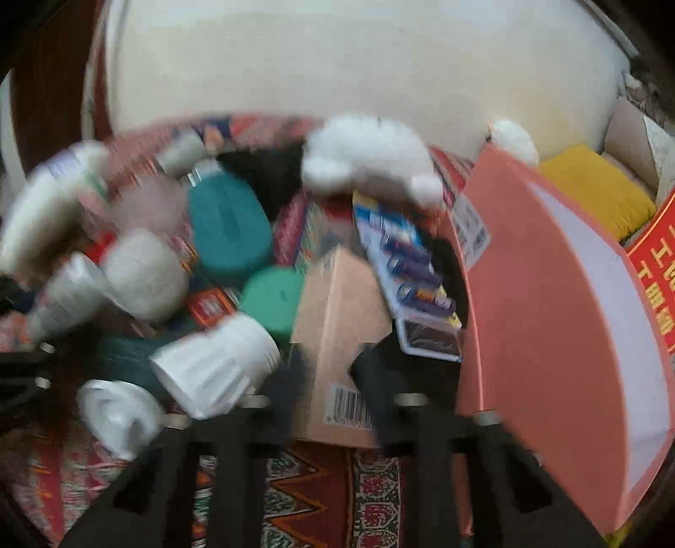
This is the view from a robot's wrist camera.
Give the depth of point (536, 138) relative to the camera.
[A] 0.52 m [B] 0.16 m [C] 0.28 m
A
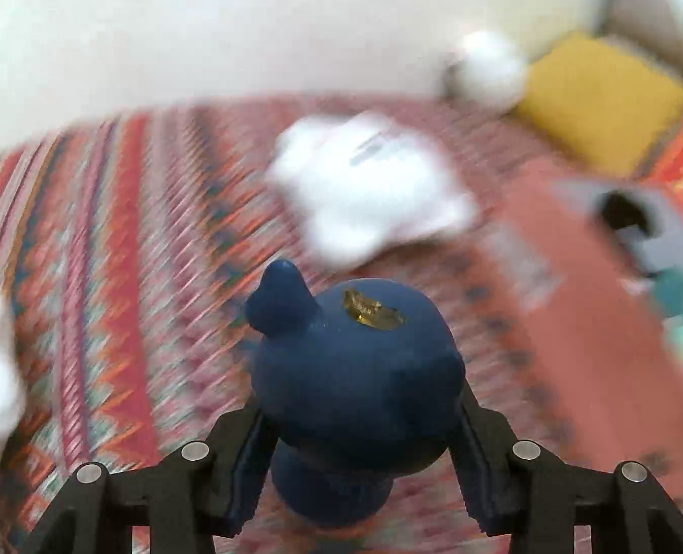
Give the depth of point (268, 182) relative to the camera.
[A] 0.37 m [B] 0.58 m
A
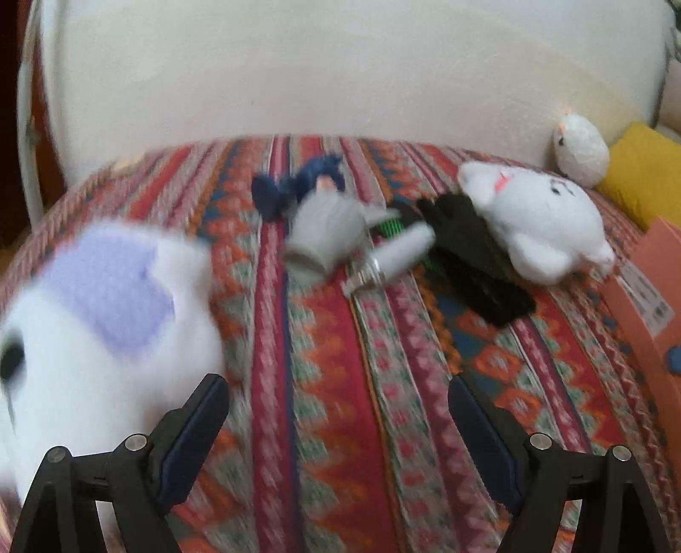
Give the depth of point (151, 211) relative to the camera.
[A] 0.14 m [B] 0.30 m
B
